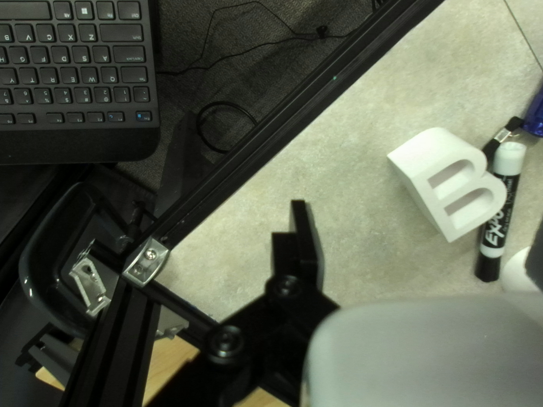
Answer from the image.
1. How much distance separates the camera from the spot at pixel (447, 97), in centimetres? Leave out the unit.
27.6
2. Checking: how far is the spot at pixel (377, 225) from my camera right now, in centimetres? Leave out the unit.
31.9
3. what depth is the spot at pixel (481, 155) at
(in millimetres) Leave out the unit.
254
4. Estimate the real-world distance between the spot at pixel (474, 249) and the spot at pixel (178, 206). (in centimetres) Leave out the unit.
24.4
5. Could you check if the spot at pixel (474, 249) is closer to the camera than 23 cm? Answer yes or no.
no
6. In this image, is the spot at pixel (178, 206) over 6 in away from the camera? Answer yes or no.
yes
